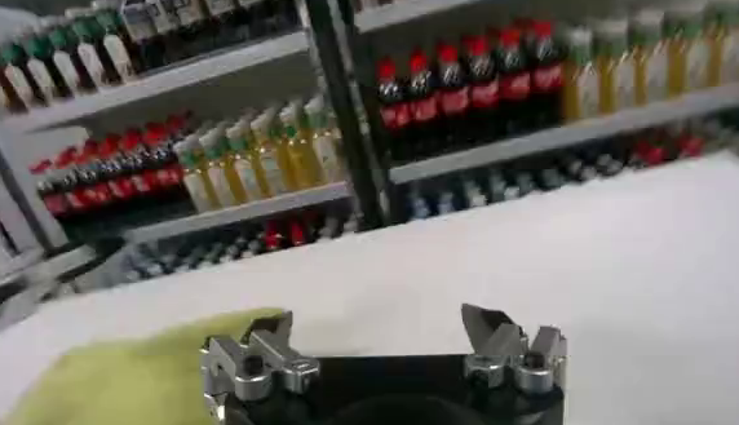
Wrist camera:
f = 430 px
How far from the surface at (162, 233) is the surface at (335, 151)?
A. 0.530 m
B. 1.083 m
A
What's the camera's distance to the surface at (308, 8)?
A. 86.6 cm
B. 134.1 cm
A
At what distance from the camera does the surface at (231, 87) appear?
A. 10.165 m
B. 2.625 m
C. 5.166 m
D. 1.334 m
D
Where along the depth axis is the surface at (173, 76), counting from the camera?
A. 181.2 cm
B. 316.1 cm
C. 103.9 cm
C
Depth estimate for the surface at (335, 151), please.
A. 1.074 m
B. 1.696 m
A
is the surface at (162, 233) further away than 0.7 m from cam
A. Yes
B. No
A
